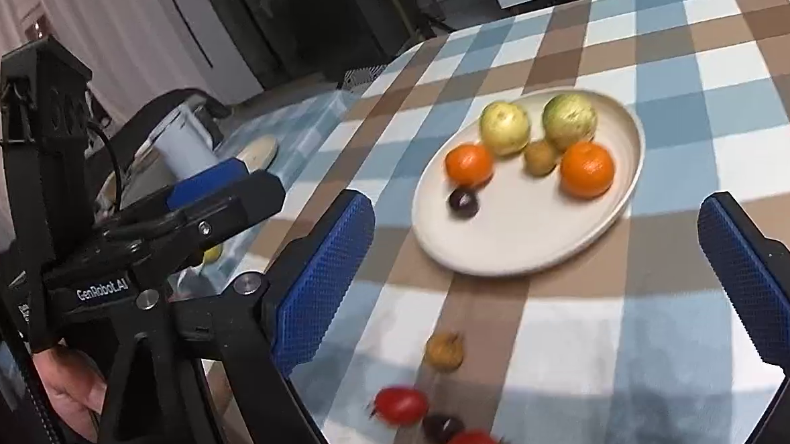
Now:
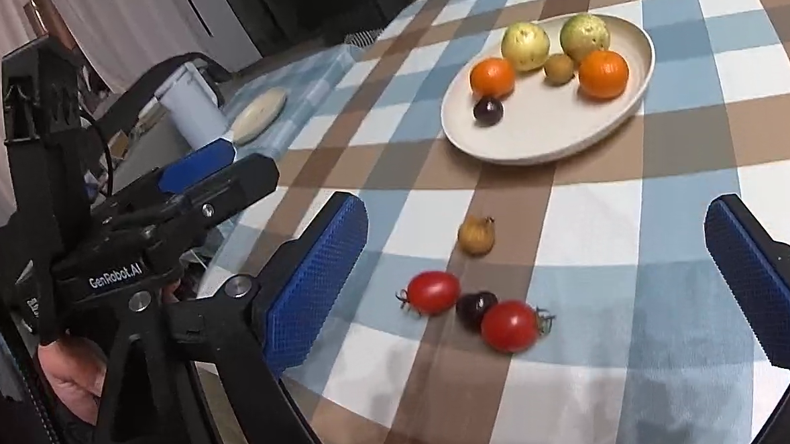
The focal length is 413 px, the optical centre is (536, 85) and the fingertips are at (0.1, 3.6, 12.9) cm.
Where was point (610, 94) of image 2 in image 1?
[594, 193]
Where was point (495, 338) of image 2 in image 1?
out of view
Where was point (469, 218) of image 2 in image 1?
[437, 332]
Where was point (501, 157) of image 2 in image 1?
[470, 266]
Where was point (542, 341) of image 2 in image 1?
out of view
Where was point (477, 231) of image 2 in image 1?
[444, 349]
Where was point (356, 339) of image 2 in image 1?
[331, 435]
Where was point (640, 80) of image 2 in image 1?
[629, 175]
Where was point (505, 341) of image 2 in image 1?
out of view
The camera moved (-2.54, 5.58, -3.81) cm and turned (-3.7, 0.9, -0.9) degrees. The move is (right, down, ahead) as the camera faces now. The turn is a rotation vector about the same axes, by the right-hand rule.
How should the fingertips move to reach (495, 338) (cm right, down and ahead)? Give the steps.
In image 1: out of view, so can't triangulate
Depth ≈ 20.0 cm
Right of the camera ≈ -2.3 cm
Down from the camera ≈ 14.2 cm
From the fingertips = (right, down, depth) − fingertips = (-2.3, 14.2, 20.0) − (0.1, 3.6, 12.9) = (-2.4, 10.6, 7.1) cm
Would the fingertips close on that exact spot? no
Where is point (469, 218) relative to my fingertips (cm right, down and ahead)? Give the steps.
In image 1: (437, 332)
Lens distortion: too large to triangulate
Depth ≈ 28.5 cm
Right of the camera ≈ -4.8 cm
Down from the camera ≈ 9.7 cm
From the fingertips = (right, down, depth) − fingertips = (-4.8, 9.7, 28.5) − (0.1, 3.6, 12.9) = (-4.9, 6.1, 15.6) cm
Would the fingertips close on that exact spot? no
